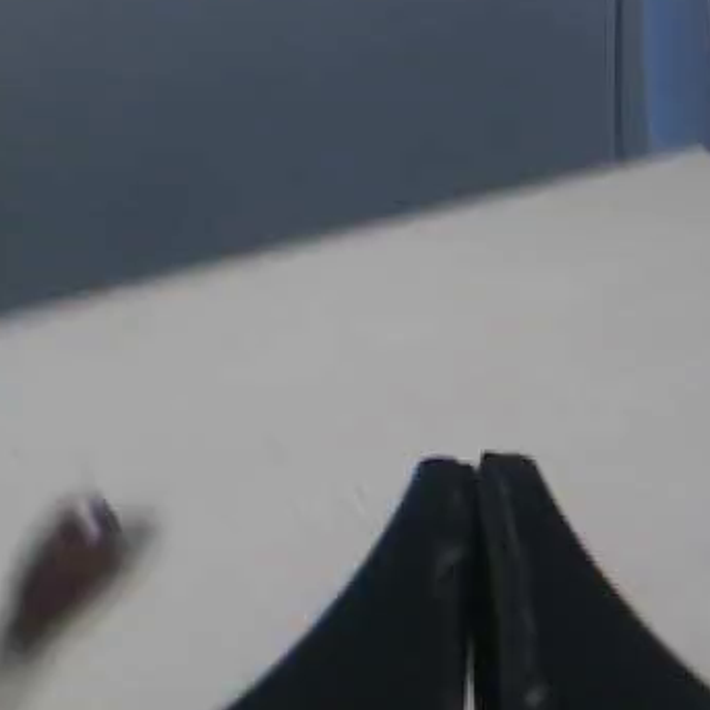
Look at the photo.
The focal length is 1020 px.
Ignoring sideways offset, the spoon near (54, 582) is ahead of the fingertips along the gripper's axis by 27.2 cm.
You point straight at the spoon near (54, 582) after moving 18.3 cm left and 21.8 cm down.
